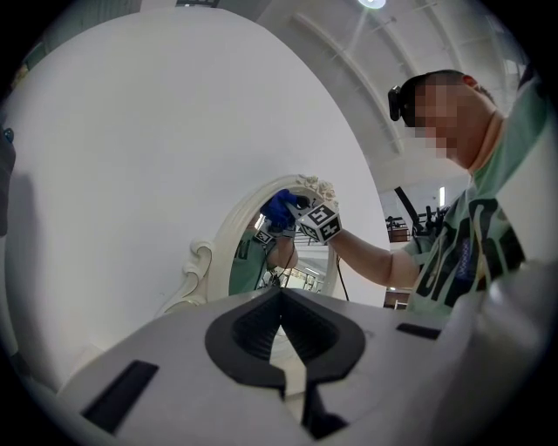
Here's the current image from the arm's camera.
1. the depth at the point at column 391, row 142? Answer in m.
The camera is separated from the point at column 391, row 142 by 3.439 metres.
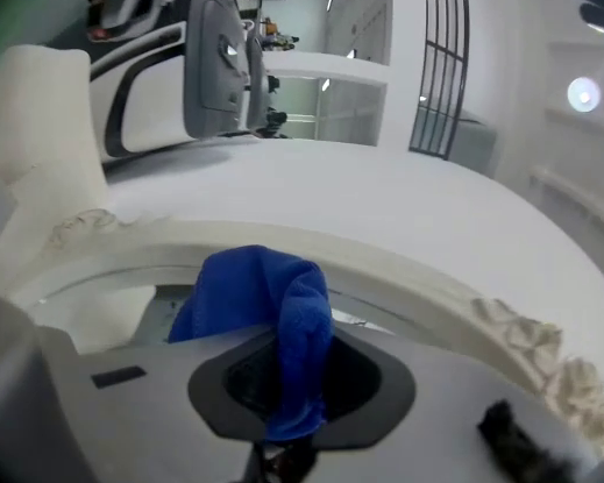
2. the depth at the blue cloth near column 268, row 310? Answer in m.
The camera is separated from the blue cloth near column 268, row 310 by 0.109 metres.
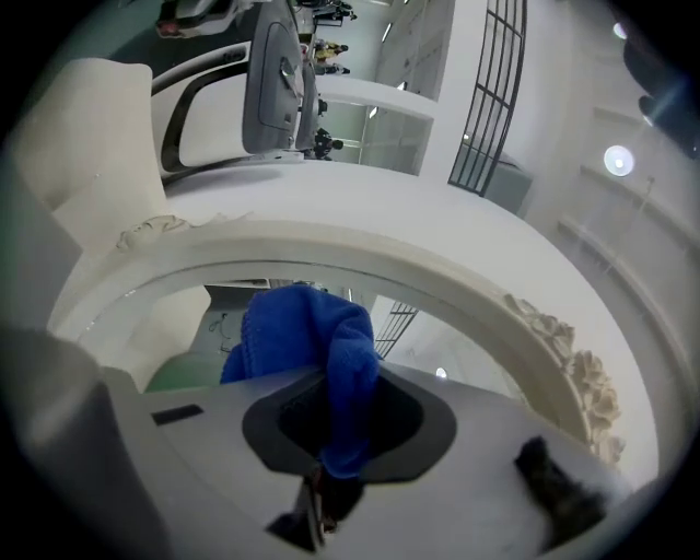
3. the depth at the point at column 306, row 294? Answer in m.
The camera is separated from the point at column 306, row 294 by 0.119 metres.
